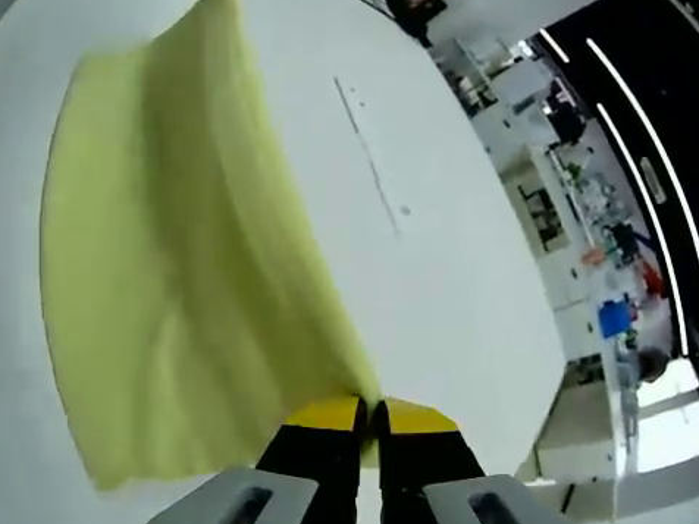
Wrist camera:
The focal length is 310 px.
- distance from camera to the spot at pixel (218, 372): 16.5 centimetres
- range offset the spot at pixel (477, 118) behind the spot at pixel (328, 135): 168.3 centimetres
- the spot at pixel (218, 372) distance from the yellow garment at pixel (174, 257): 7.7 centimetres
- depth to the spot at pixel (364, 85): 50.4 centimetres
